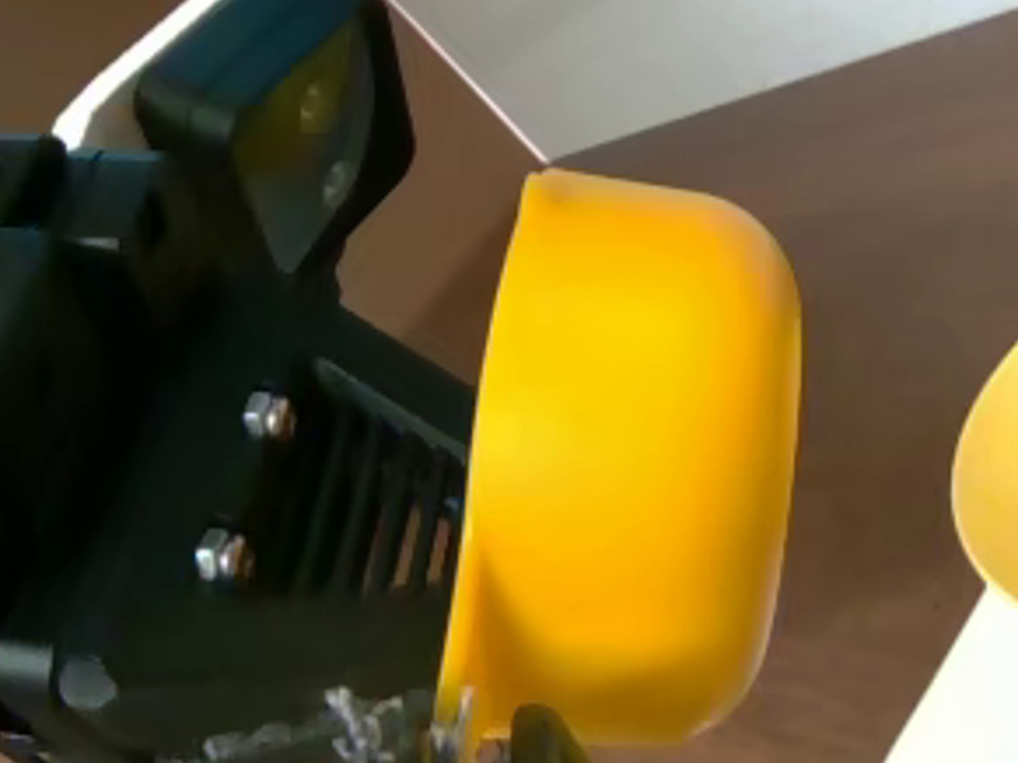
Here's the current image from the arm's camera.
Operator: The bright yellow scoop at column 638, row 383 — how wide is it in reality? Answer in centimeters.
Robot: 3.1 centimetres
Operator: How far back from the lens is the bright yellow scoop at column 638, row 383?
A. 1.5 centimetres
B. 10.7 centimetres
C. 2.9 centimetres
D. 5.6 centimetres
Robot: B.
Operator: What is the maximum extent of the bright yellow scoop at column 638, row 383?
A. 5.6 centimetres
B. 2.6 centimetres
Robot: A.
